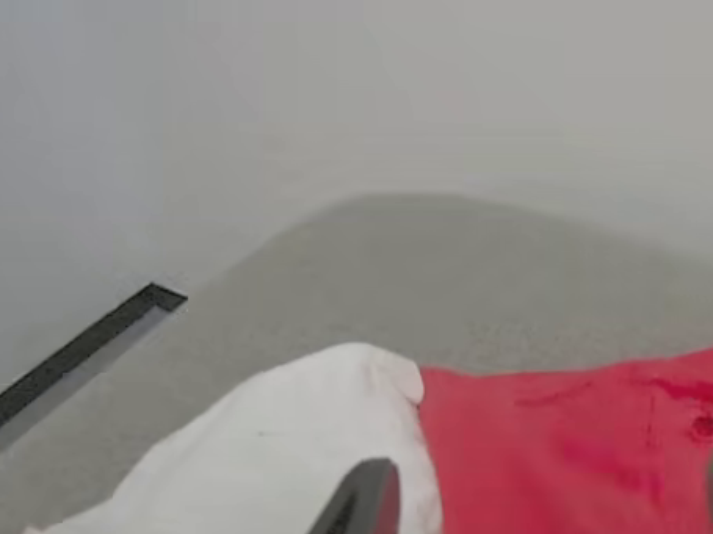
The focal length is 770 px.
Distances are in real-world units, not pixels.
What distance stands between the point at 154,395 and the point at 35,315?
1.424ft

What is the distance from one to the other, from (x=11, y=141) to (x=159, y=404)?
0.387 meters

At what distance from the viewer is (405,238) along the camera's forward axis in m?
0.369

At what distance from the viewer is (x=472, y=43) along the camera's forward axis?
460mm

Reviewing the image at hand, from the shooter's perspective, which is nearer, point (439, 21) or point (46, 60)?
point (439, 21)

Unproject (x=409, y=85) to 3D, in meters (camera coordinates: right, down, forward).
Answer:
(0.034, -0.112, 0.501)

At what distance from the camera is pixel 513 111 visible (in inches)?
18.39

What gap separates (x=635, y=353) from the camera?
27.6 centimetres

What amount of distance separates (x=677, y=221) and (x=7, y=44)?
0.452 meters

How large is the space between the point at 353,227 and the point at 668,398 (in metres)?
0.198

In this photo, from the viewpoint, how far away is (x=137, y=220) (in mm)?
737

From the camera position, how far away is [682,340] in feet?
0.915

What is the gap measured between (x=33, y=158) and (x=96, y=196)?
64 mm

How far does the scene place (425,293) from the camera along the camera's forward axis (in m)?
0.330

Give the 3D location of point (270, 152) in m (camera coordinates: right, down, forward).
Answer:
(-0.059, -0.081, 0.606)

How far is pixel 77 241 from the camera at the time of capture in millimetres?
699

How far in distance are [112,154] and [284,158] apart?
164mm

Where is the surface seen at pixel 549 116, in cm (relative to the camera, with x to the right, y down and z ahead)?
(11.2, -9.0, 45.4)

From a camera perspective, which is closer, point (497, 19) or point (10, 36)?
point (497, 19)

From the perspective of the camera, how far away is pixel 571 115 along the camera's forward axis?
0.446 m
